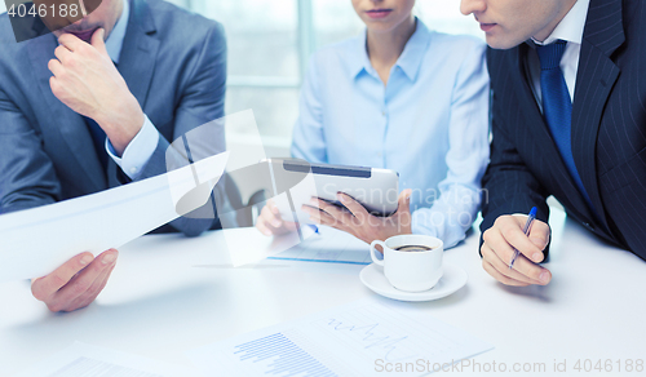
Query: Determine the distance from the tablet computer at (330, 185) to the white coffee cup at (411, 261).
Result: 197 millimeters
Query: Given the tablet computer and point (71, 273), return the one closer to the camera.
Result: Point (71, 273)
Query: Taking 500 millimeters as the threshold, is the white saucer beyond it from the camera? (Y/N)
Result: Y
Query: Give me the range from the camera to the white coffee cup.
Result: 924 millimeters
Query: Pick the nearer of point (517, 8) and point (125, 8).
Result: Point (517, 8)
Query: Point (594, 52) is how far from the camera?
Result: 1081 millimeters
